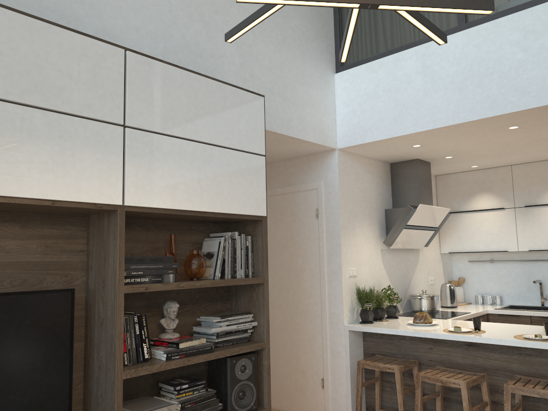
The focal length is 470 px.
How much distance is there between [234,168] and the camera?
2.83 metres

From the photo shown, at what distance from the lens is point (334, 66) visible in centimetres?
436

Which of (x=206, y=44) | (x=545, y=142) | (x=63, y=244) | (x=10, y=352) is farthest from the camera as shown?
(x=545, y=142)

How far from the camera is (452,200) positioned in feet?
18.5

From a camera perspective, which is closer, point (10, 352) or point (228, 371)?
point (10, 352)

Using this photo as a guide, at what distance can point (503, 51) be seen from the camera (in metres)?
3.36

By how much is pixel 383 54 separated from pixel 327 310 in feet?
7.45

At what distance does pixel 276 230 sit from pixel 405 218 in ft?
4.09

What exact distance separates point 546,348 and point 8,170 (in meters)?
3.22

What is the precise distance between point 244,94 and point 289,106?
36.8 inches

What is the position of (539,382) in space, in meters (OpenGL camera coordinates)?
(1.75, -1.17, -3.13)

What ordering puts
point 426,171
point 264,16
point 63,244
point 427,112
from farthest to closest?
point 426,171 → point 427,112 → point 63,244 → point 264,16

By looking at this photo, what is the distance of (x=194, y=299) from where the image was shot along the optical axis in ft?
9.61

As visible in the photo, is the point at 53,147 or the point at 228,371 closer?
the point at 53,147

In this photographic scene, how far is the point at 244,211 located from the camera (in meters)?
2.86

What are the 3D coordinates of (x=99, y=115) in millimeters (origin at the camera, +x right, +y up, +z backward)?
(-813, 421, -2214)

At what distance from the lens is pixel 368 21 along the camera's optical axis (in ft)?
13.8

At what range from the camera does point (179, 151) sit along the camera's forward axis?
8.33 ft

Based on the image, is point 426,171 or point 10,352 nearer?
point 10,352

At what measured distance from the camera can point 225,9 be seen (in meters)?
3.38

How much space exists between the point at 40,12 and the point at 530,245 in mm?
4913

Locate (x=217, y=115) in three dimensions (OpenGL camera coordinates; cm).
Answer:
(-33, 52, -276)

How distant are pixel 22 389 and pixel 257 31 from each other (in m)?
2.81
